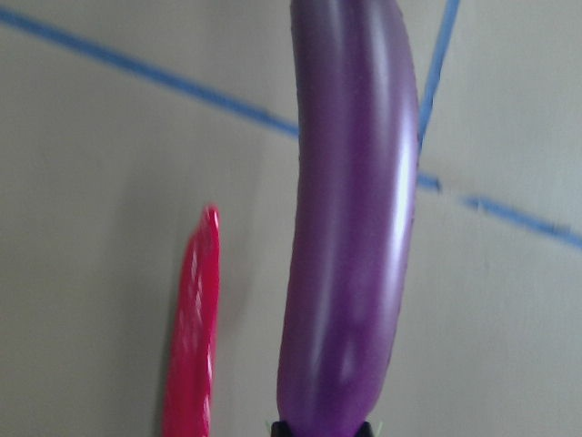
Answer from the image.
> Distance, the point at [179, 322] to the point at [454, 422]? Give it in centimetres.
~20.4 centimetres
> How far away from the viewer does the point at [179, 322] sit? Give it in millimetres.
It's roughly 251 millimetres from the lens.
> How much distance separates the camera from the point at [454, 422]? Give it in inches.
It's 11.7 inches away.
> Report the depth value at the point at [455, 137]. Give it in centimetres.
That's 31.0 centimetres.
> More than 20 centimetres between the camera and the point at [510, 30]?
Yes.
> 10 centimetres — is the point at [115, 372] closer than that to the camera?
No.
